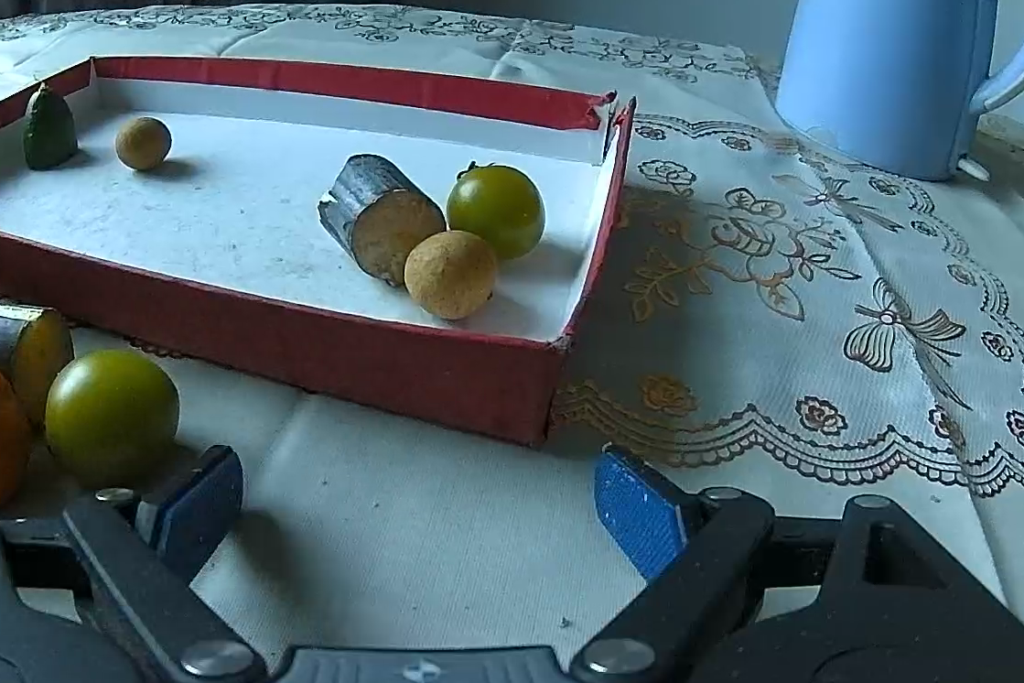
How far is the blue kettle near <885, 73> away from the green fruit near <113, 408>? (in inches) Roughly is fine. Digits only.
18
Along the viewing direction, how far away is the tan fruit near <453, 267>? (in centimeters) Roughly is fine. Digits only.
21
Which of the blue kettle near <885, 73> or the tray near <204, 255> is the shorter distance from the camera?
tray
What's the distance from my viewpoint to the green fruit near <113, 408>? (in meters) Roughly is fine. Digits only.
0.15
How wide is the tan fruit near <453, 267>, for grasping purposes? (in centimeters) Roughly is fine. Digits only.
3
